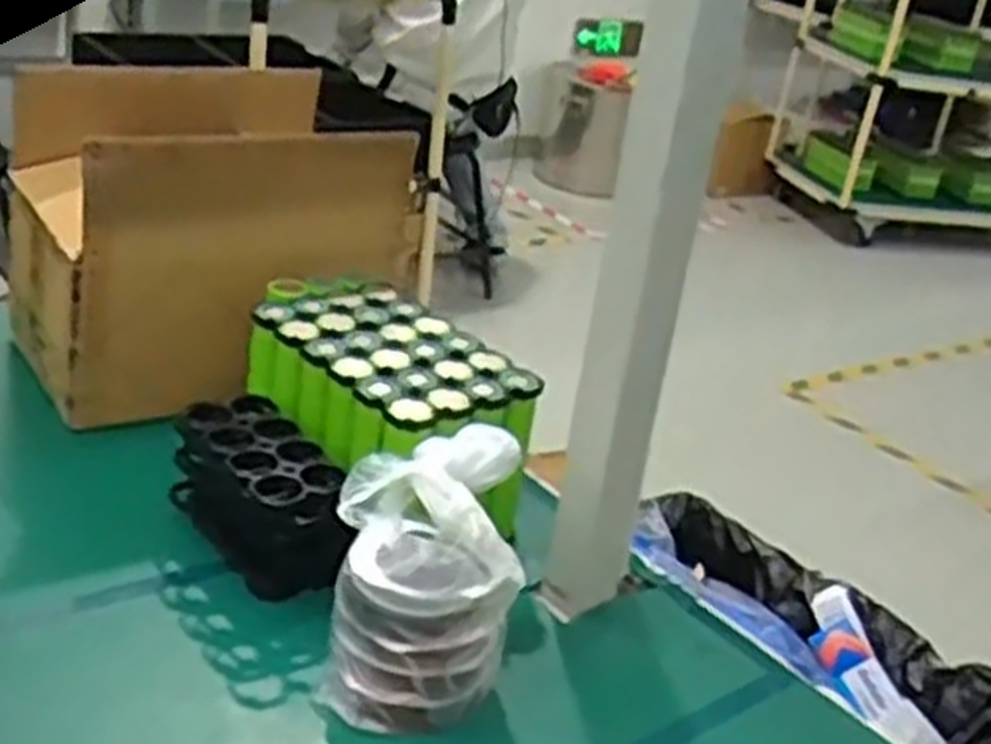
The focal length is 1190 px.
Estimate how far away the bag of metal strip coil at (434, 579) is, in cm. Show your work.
Opposite edges: (462, 427), (430, 729)
Actual size ≈ 19.3 cm
Size in pixels = √((462 − 430)² + (729 − 427)²) = 304 px
Depth = focal length × actual size / size in pixels = 1190 × 19.3 / 304 = 75.5 cm
